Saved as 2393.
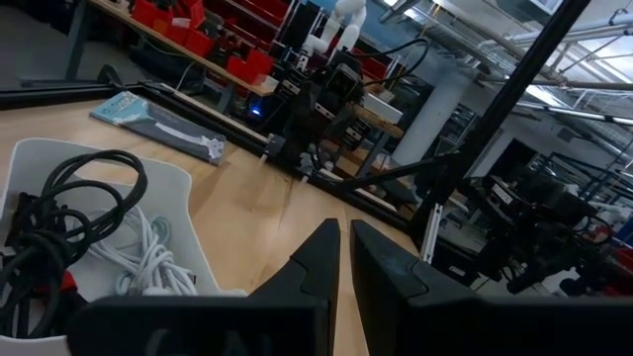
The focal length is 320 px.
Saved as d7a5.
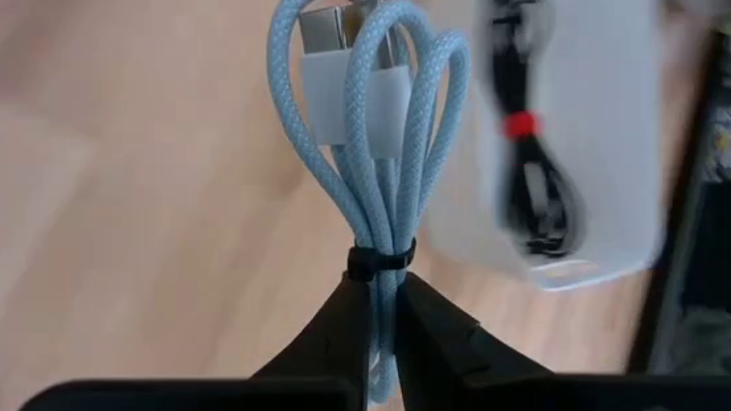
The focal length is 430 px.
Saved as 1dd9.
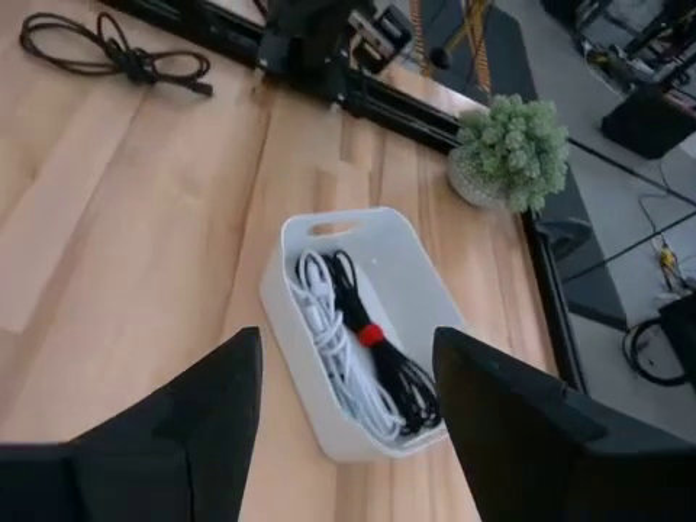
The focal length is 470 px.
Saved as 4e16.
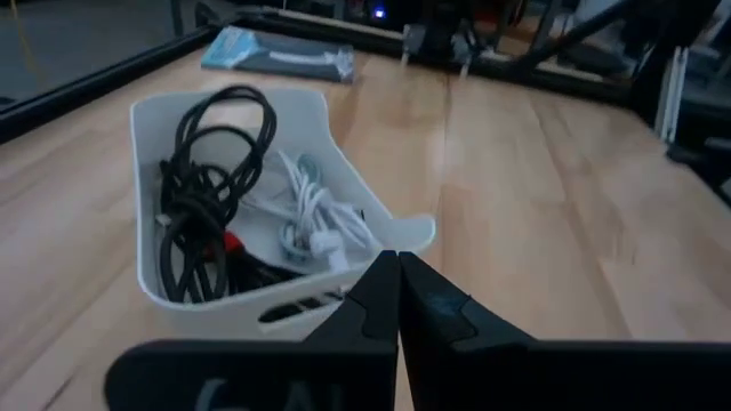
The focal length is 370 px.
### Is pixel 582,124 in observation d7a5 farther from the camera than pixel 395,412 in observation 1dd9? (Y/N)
N

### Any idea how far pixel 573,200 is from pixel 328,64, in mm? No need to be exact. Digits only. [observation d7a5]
266

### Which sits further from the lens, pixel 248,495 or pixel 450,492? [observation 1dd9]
pixel 450,492

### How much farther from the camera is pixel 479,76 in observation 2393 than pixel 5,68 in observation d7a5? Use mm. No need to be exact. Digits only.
4474

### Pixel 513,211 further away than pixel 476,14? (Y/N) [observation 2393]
N

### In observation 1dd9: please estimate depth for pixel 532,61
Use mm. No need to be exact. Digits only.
3604

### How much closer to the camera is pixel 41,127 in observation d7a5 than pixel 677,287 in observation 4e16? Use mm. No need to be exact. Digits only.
145

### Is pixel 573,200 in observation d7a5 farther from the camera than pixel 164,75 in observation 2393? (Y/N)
N

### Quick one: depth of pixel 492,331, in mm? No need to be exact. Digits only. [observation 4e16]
62

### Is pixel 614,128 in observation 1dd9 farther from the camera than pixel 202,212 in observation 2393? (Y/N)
Y

